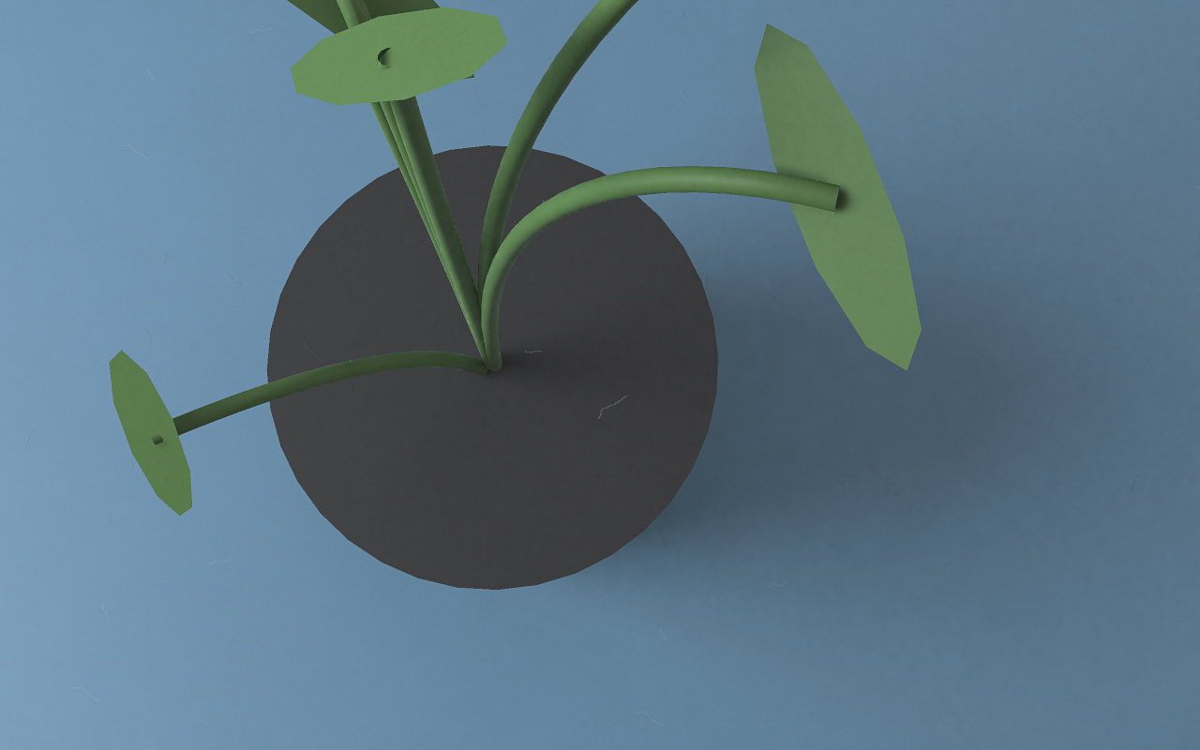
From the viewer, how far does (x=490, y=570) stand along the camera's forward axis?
49.2 centimetres

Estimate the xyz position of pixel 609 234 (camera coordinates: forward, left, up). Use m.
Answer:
(0.507, -0.003, 0.037)

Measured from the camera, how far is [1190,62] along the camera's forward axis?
0.62 m

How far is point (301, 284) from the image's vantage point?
0.51 metres

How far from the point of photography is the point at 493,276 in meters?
0.39

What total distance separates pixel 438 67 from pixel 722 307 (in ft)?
1.14

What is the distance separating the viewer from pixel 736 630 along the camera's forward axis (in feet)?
1.94

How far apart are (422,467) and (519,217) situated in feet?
0.23

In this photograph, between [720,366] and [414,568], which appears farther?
[720,366]

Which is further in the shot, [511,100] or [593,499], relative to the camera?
[511,100]

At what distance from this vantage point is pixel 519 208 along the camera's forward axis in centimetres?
50.8

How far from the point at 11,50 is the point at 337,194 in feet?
0.38

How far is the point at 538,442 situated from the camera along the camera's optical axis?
49.7 centimetres

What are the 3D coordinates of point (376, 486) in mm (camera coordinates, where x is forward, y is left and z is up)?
(496, 57, -28)

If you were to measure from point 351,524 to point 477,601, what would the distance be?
4.27 inches

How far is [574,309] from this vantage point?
1.651 ft

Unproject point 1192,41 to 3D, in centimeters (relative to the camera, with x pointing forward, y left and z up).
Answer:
(62.4, -19.0, 10.7)

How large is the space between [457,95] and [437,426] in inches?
6.36

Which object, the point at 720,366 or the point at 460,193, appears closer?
the point at 460,193

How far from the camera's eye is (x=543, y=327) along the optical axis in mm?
502

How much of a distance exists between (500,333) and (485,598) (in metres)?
0.12
